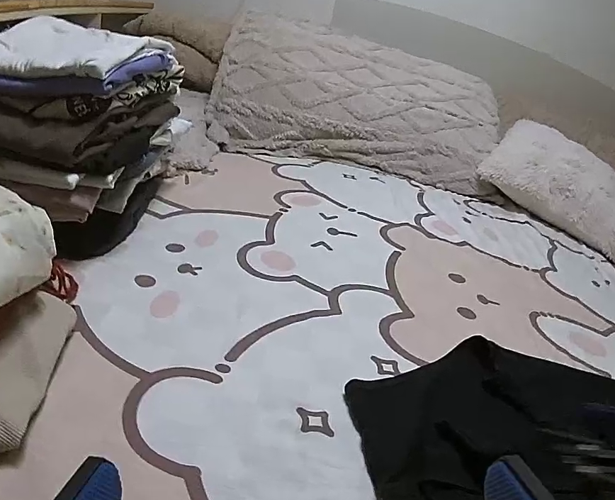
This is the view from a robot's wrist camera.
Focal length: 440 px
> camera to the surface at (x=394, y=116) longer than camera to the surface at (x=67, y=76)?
Yes
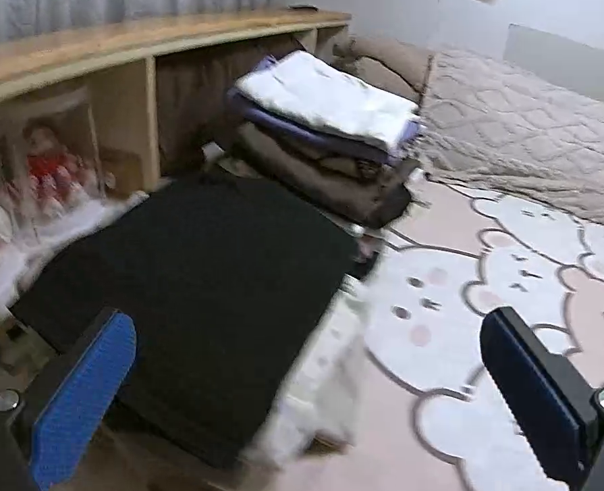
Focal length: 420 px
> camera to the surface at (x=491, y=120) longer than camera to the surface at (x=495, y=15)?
No
